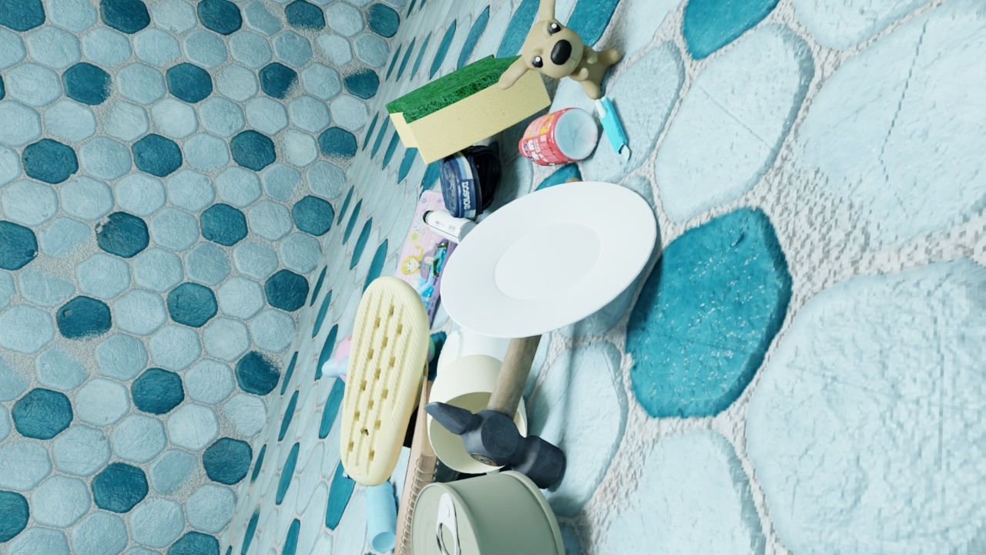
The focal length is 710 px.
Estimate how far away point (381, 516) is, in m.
0.950
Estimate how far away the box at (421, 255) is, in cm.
118.4
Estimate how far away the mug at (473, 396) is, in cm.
72.1
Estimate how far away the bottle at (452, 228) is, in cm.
109.7
